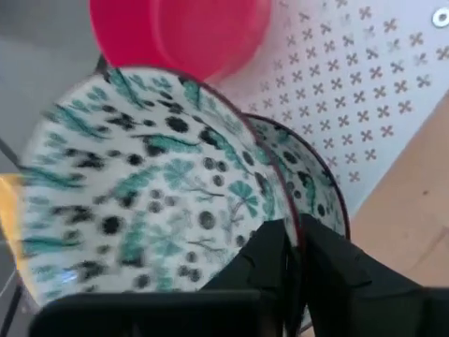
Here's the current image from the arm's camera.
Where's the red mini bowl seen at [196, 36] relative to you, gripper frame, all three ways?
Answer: 6 centimetres to the left; 7 centimetres up; 15 centimetres forward
